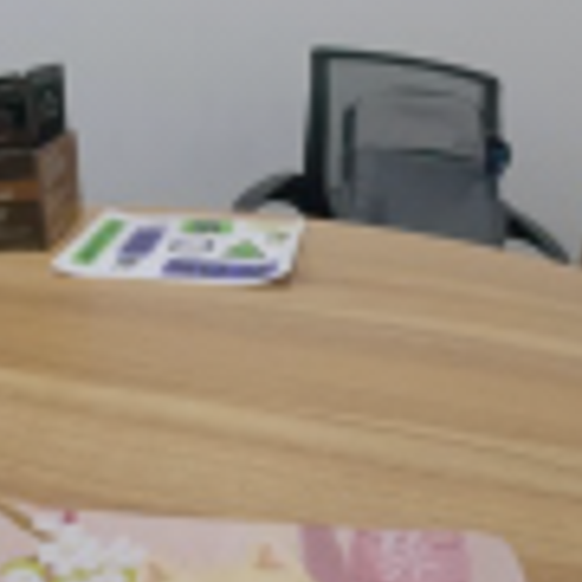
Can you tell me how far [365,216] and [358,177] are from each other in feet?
0.259

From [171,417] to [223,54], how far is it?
1453 mm

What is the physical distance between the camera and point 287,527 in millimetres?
236

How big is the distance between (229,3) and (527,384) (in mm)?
1455

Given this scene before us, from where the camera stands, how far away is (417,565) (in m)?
0.220

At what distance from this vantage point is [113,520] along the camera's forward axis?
0.230 metres

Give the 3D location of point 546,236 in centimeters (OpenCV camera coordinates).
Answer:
(50.5, -13.5, 105.0)

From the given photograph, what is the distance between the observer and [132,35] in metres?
1.517

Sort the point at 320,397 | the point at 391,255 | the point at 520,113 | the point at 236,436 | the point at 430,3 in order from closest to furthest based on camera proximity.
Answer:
the point at 236,436
the point at 320,397
the point at 391,255
the point at 430,3
the point at 520,113

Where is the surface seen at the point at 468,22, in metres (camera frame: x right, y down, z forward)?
(0.495, -0.785, 1.398)

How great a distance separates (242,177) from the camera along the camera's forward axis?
170.0 cm

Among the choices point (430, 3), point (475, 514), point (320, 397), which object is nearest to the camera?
point (475, 514)

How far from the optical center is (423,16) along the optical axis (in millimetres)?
1409

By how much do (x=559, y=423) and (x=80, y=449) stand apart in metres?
0.283

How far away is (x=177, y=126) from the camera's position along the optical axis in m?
1.641

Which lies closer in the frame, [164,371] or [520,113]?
[164,371]

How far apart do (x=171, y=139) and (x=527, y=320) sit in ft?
4.699

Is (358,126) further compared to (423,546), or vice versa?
(358,126)

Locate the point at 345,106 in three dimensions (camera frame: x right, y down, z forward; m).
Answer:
(0.116, -0.389, 1.130)

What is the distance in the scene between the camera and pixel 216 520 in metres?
0.238

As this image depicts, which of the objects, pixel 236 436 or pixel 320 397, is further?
pixel 320 397

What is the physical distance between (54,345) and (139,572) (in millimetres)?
192

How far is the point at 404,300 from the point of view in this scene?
17.24 inches
